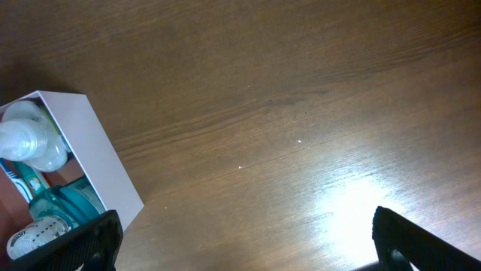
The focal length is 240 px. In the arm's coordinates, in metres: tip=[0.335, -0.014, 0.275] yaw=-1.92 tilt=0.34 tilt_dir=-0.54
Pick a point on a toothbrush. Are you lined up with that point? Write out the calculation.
Toothbrush: pixel (19, 183)
Going straight down, the gripper lands at: (227, 139)
Gap right in the picture ≈ -0.297 m
Gap up in the picture ≈ -0.060 m
Picture right, in the arm's axes = (cos(yaw), sin(yaw)) = (cos(-1.92), sin(-1.92)) = (-0.342, -0.940)
Picture up, in the arm's axes = (-sin(yaw), cos(yaw)) = (0.940, -0.342)
Move = gap right × picture right + gap up × picture up = -0.297 × (-0.342, -0.940) + (-0.060) × (0.940, -0.342) = (0.045, 0.300) m
Target = tip + move = (0.335, -0.014) + (0.045, 0.300) = (0.380, 0.286) m
Length of the move = √(0.045² + 0.300²) = 0.303 m
Lined up (within 0.02 m)? 0.303 ≥ 0.02, so no
